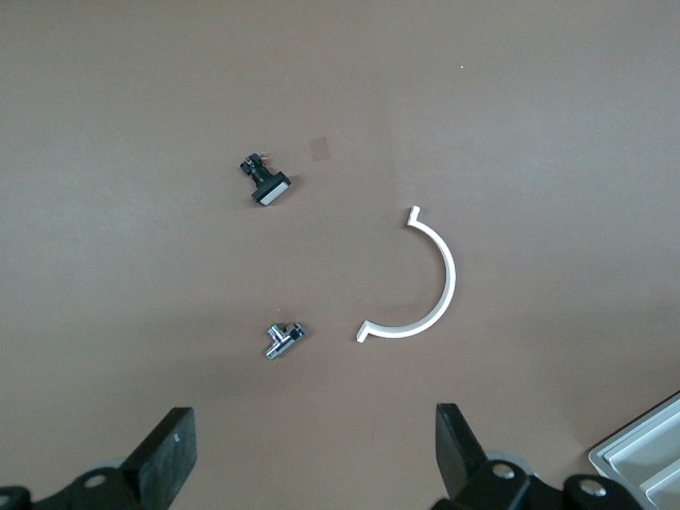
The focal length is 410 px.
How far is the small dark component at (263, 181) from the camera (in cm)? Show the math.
Physical span ≈ 6.6 cm
Endpoints: (243, 161), (277, 196)
Span in the image = sqrt((277 - 243)^2 + (196 - 161)^2) = 49 px
Depth = focal length * physical span / span in the image = 410 * 6.6 / 49 = 55.2 cm
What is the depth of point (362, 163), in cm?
55.2
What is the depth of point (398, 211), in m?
0.56
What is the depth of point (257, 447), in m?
0.58
